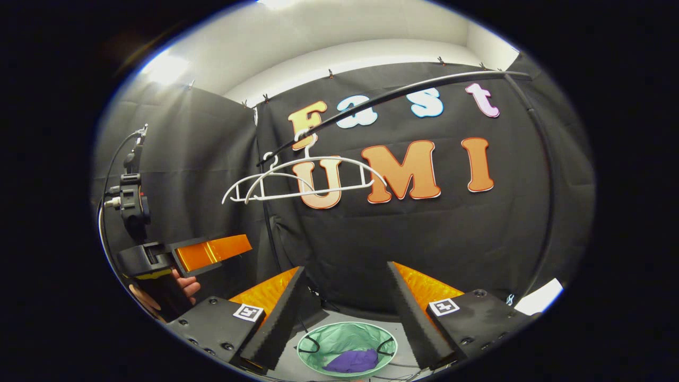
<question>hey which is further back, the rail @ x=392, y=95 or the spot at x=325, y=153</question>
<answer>spot at x=325, y=153</answer>
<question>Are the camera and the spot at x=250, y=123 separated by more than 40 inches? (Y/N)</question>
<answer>Y.</answer>
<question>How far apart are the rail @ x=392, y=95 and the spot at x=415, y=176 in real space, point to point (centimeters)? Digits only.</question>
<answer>58.6</answer>
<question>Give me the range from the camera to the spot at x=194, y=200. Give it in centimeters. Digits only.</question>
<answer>69.6</answer>
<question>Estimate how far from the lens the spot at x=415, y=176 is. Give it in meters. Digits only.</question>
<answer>0.760</answer>
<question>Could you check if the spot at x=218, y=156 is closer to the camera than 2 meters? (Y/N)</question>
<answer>Y.</answer>
